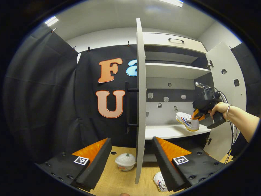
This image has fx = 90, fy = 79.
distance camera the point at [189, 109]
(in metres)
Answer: 0.701 metres.
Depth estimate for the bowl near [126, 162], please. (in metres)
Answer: 0.408 metres.
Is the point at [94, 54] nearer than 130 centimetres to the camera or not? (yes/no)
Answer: Yes.
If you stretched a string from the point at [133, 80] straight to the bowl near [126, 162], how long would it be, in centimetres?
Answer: 83.8 centimetres.
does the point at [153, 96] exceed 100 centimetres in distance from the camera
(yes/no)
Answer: No.
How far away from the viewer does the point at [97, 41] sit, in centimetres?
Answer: 104.8 centimetres.
